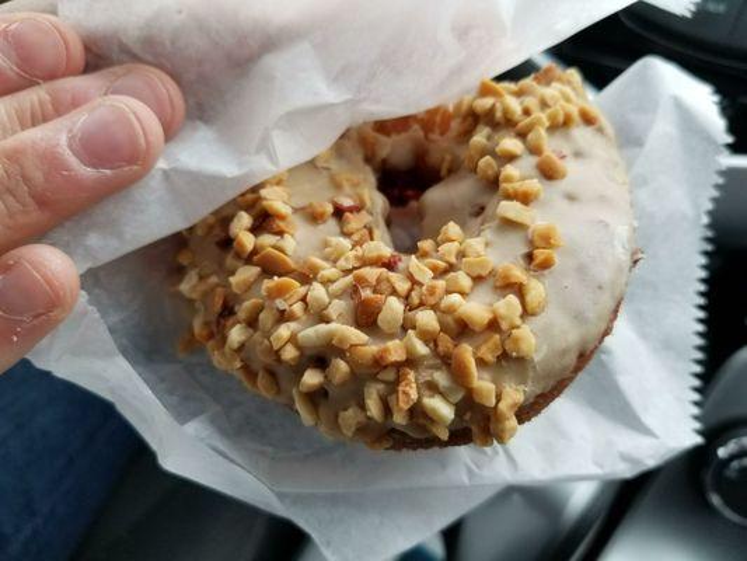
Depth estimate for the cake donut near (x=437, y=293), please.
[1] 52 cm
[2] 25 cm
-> 2
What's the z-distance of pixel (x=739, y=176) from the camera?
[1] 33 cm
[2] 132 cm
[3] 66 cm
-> 1
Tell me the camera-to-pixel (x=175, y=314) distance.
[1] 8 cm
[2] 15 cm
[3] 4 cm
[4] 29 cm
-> 4
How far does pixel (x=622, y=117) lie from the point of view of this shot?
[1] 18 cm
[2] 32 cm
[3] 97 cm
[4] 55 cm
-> 2
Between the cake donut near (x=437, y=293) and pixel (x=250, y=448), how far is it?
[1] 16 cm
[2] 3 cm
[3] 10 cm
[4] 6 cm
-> 4
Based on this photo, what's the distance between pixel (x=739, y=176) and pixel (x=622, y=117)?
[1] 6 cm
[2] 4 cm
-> 2
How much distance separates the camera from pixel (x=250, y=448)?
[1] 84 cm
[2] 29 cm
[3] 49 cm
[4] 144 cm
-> 2
